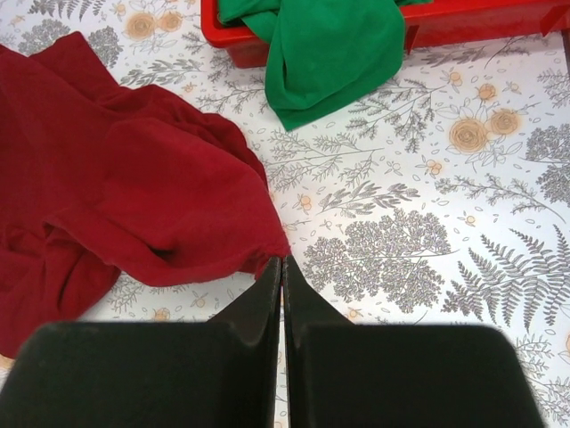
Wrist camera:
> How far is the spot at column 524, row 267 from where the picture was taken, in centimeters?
35.0 cm
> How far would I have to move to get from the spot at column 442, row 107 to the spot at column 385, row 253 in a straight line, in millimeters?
176 mm
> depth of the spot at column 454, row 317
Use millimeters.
350 mm
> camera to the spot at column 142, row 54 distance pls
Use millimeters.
444 mm
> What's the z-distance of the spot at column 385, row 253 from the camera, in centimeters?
36.8 cm
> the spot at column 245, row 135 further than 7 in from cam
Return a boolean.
true
